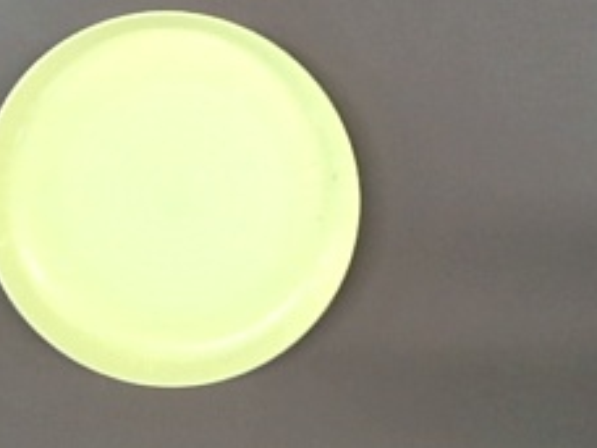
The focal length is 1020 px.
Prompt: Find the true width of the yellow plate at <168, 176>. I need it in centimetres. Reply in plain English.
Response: It measures about 19 cm.

